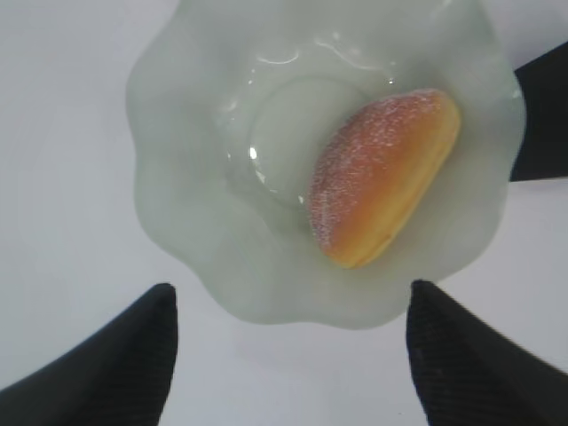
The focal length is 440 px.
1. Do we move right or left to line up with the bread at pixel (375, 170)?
right
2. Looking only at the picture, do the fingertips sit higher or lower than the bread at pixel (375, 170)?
Lower
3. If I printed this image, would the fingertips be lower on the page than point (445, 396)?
No
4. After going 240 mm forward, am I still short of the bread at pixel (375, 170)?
No
